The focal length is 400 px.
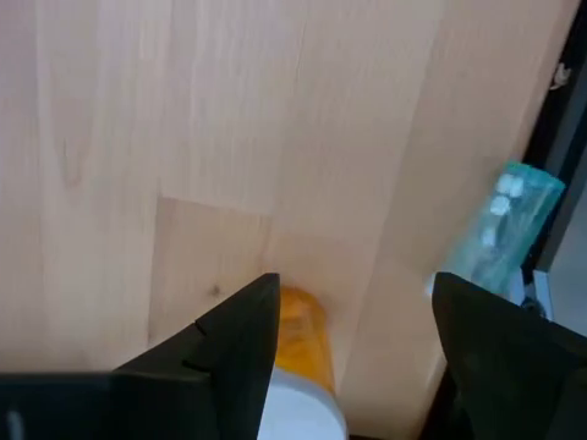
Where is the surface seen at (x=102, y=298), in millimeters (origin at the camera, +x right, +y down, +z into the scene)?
(-86, 36, 184)

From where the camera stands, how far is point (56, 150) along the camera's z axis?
16.3 cm

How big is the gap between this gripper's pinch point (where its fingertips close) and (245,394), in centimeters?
4.4

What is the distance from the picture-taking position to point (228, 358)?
6.5cm

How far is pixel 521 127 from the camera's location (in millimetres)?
153

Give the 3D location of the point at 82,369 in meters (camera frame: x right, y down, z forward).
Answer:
(-0.102, 0.073, 0.197)

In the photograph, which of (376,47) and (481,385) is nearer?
(481,385)

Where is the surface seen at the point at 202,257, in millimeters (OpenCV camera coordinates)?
(-39, 16, 175)

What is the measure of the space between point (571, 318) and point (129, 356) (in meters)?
1.274

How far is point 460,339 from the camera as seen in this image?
0.265ft

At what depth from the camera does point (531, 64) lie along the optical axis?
145 mm

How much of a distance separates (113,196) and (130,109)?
3.7 cm

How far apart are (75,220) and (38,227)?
0.054ft

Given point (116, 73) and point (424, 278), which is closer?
point (116, 73)

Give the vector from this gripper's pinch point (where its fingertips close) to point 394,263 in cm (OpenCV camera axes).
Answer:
(2.8, -0.1, 6.5)

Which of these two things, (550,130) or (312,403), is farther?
(550,130)

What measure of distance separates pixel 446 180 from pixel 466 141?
0.057 ft

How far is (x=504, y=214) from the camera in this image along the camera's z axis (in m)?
0.163

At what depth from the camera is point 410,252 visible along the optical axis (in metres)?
0.172

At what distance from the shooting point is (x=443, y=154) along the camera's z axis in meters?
0.158

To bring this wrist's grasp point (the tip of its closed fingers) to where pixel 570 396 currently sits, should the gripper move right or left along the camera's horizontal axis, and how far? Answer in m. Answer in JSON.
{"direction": "right", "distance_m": 0.020}

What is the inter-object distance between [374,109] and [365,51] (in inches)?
0.84

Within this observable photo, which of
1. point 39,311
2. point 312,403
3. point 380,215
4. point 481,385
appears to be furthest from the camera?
point 39,311

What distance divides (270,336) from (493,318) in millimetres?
49

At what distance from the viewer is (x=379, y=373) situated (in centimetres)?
19.2

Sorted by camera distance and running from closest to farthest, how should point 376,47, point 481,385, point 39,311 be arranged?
1. point 481,385
2. point 376,47
3. point 39,311

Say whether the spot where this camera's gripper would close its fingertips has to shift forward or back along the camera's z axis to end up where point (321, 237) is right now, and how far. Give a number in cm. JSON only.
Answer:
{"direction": "forward", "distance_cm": 6.2}
